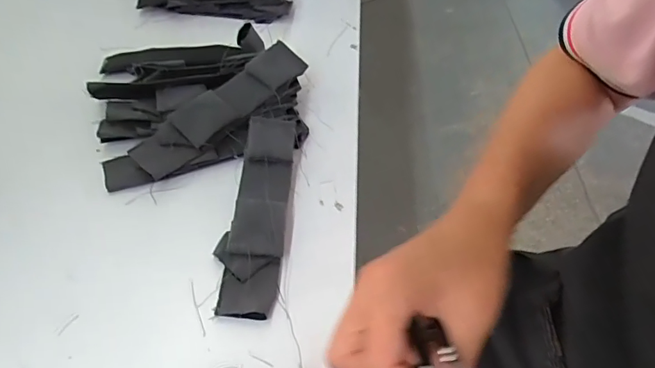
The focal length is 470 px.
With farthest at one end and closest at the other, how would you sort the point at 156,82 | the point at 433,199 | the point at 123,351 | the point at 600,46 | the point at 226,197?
1. the point at 433,199
2. the point at 156,82
3. the point at 226,197
4. the point at 123,351
5. the point at 600,46

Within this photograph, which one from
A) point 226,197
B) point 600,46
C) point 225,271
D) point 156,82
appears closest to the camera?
point 600,46

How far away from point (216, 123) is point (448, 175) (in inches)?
45.41

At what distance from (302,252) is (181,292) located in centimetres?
10.4

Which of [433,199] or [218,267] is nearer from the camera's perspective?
[218,267]

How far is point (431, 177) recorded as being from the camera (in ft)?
4.894

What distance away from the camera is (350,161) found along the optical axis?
1.550ft

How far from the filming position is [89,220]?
0.420 m

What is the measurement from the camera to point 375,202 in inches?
56.46

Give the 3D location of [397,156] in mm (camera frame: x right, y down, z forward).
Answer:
(222, -88, 1491)

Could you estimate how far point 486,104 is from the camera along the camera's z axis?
1774 mm

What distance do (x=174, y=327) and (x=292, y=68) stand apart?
28.3cm

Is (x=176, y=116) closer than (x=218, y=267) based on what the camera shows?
No

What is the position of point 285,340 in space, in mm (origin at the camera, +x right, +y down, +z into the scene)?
(-31, 116, 349)

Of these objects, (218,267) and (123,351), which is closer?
(123,351)

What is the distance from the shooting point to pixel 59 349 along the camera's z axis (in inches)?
13.38

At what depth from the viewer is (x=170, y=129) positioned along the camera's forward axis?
1.492 ft

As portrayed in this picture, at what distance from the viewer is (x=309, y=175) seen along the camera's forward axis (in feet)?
1.492

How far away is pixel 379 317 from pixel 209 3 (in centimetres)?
56.7

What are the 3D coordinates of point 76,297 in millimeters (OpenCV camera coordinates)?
(-195, 88, 366)

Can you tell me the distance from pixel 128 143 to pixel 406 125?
3.835ft

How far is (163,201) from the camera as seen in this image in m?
0.438

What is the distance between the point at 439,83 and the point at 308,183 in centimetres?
161.5
